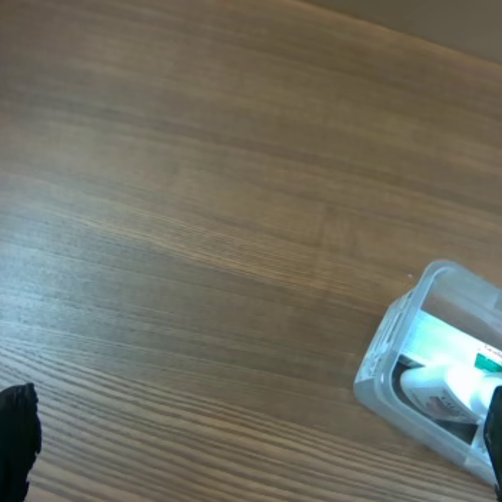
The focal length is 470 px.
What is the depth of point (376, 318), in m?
0.463
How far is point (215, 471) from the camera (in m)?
0.390
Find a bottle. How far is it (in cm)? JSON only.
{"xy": [446, 388], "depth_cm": 35.3}
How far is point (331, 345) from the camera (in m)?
0.446
